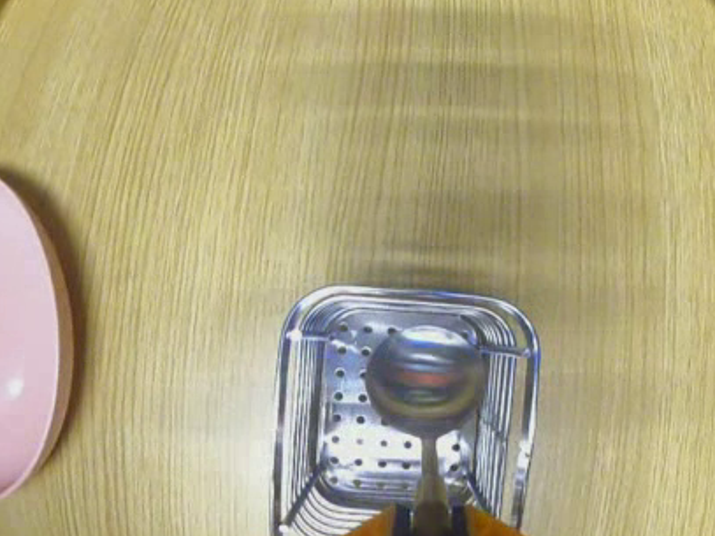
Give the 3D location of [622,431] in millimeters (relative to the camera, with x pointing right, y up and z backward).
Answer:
(125, -90, -243)

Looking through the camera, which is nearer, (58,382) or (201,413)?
(58,382)

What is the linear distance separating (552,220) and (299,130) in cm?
13.4

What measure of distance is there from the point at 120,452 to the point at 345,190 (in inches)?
7.36

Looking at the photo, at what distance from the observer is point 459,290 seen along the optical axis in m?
0.261

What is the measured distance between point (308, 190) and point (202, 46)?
4.69 inches

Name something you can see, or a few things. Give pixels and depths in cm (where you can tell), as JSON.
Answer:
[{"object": "metal cutlery holder", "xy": [318, 427], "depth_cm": 23.5}, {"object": "round wooden table", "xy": [664, 243], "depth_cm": 25.6}, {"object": "spoon", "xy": [426, 380]}]

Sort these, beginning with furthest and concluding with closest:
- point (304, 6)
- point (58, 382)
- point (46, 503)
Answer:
point (304, 6), point (46, 503), point (58, 382)

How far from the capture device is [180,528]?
0.250 metres

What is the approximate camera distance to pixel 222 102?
0.287 metres

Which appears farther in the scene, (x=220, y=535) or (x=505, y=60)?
(x=505, y=60)

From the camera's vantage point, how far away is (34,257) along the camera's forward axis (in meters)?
0.271

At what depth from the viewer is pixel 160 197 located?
28.2 centimetres

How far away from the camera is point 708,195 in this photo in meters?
0.258

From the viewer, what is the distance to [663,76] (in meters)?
0.269

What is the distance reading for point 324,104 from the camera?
0.282m

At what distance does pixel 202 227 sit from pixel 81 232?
0.232ft

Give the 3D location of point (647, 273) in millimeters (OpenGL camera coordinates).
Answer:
(140, -2, -255)
